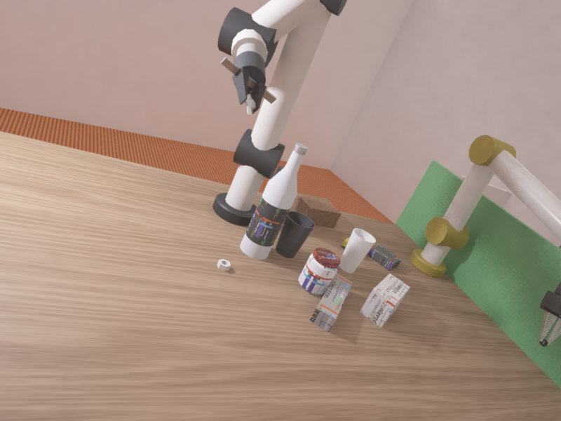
Input: In this picture, how far from the camera is the nut at [224, 264]? Round it. Use a full sentence.
Output: Measured from the camera, the nut at [224, 264] is 1.03 meters away.
Input: Depth to point [132, 371], please. Round it. Use a full sentence.
Output: Measured from the camera, point [132, 371] is 0.69 meters away.
Input: Which of these is closer to the viewer: the box at [316, 210] or the bottle at [273, 208]? Use a full sentence.
Output: Between the box at [316, 210] and the bottle at [273, 208], the one more in the foreground is the bottle.
Input: Give me the range from the camera to point [503, 166]. Round it. Use a full sentence.
Output: The estimated depth of point [503, 166] from the camera is 1.33 meters.
Input: Estimate depth: point [512, 337]. Round it. Use a full sentence.
Output: The distance between the lens and point [512, 337] is 1.34 meters.
Input: Order point [397, 404] and point [239, 215] by distance to the camera: which is closest? Use a full sentence.
Output: Weighing point [397, 404] against point [239, 215] for camera distance, the nearer is point [397, 404].
